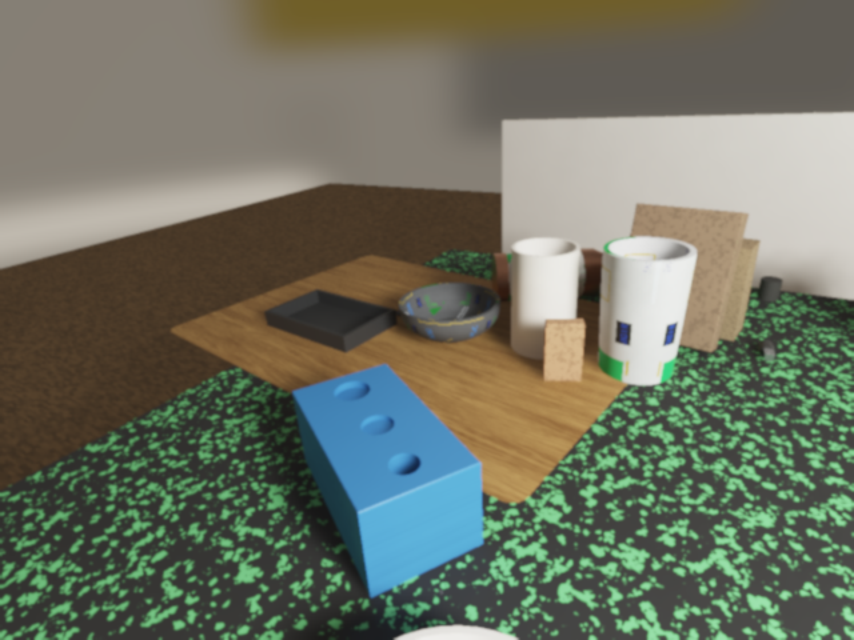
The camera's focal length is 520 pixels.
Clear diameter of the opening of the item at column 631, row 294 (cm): 6.6
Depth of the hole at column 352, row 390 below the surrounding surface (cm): 0.5
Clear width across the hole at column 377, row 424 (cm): 2.2
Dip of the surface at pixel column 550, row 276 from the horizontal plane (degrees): 90
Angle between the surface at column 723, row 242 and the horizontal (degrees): 75
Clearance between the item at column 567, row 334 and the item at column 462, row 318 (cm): 7.8
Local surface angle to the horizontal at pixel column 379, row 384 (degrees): 0
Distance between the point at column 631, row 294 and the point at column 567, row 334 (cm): 6.4
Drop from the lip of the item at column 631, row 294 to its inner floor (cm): 11.4
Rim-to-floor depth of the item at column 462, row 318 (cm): 3.6
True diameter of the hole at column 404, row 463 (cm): 1.9
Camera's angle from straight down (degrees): 66
